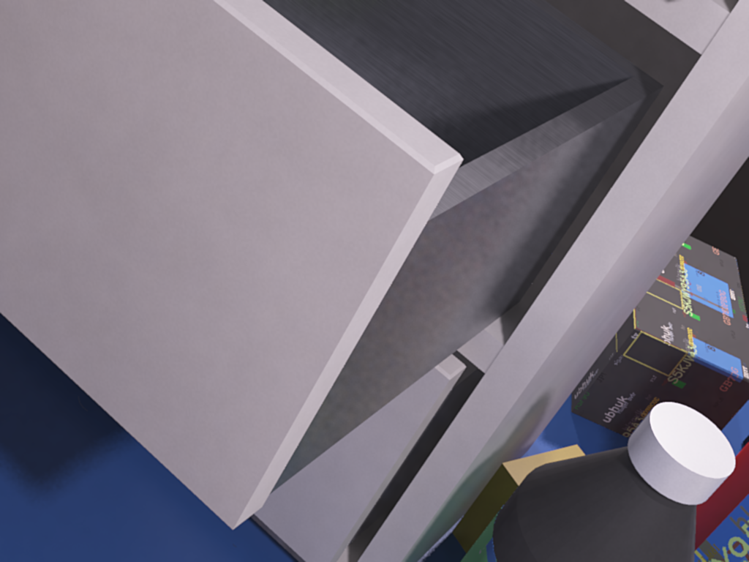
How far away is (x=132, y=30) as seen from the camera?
10.42 inches

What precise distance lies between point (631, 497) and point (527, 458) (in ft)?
0.514

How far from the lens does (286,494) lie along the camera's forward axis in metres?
0.473

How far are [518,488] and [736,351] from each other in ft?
0.913

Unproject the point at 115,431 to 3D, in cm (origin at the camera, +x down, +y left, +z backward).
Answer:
(6.3, 10.8, -50.9)

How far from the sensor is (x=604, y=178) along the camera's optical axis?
0.537 meters

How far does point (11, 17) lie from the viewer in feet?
0.930

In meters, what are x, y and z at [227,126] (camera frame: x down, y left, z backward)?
(-0.033, 0.031, -0.259)

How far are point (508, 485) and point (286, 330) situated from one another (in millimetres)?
273

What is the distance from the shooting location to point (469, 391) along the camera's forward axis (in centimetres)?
48.3

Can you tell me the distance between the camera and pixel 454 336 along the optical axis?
37.8 centimetres

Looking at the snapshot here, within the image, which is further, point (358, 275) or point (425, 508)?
point (425, 508)

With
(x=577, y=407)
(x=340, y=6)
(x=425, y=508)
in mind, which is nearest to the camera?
(x=340, y=6)

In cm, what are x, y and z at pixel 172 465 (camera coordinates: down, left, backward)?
(4.6, 5.1, -30.4)

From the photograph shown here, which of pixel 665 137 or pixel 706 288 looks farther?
pixel 706 288

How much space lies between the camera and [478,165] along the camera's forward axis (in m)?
0.291

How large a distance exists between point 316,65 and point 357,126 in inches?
0.64

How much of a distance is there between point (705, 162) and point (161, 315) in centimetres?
19.5

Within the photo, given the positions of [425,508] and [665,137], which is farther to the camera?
[425,508]

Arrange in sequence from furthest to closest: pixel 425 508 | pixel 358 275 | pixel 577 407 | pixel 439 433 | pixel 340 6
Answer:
1. pixel 577 407
2. pixel 439 433
3. pixel 425 508
4. pixel 340 6
5. pixel 358 275

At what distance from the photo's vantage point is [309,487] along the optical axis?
46.5cm

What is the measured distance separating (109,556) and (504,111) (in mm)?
224

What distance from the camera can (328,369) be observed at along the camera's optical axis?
0.271 meters
